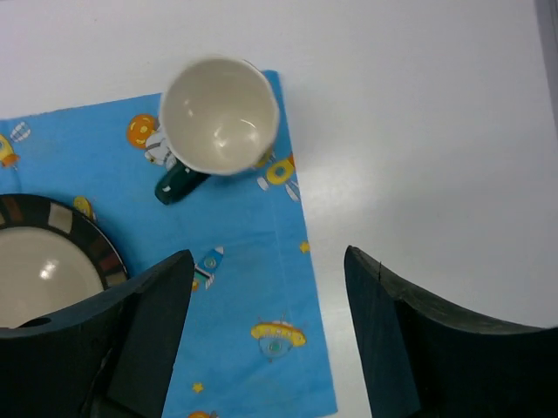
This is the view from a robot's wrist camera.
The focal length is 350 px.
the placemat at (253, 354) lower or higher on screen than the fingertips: Lower.
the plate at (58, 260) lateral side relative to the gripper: Left.
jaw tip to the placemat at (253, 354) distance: 23.9 cm.
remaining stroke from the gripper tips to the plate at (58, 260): 9.9 cm.
